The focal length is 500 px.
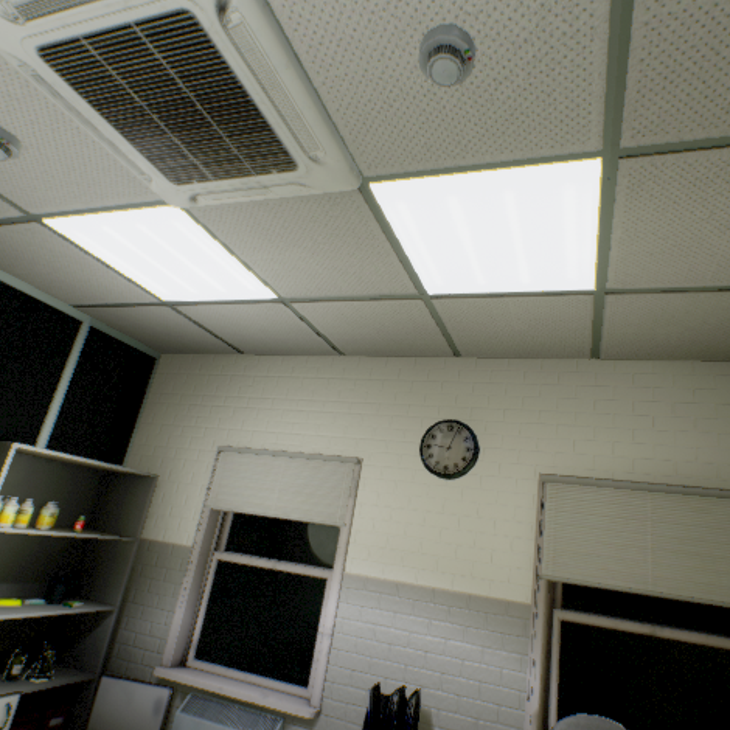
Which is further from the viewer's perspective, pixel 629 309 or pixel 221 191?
pixel 629 309

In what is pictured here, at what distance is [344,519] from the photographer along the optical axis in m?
3.69

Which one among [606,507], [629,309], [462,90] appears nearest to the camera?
[462,90]

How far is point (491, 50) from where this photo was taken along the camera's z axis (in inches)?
59.2

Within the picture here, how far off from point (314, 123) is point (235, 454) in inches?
120

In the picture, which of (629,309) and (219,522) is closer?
(629,309)

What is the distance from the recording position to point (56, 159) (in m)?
2.46

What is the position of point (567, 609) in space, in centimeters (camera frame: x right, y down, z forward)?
(133, 161, 308)

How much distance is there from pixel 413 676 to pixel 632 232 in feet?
9.70

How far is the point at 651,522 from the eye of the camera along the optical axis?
9.48 feet

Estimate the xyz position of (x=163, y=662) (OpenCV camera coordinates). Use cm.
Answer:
(-151, 226, 387)

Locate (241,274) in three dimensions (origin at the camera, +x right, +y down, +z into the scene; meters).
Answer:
(-0.74, -0.55, 3.19)

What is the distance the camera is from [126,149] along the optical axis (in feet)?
7.16

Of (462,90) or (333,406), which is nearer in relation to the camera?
(462,90)

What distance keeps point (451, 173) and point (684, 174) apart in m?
0.88

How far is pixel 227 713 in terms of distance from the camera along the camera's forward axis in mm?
3489

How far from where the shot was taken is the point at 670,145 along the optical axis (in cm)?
168

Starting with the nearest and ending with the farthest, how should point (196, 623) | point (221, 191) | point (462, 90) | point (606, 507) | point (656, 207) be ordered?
point (462, 90) < point (656, 207) < point (221, 191) < point (606, 507) < point (196, 623)

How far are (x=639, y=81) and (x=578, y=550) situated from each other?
8.54ft

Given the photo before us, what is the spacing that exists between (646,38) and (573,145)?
1.36 feet

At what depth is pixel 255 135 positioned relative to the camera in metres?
1.95

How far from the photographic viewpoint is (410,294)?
3027mm

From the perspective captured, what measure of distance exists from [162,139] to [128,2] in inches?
21.8
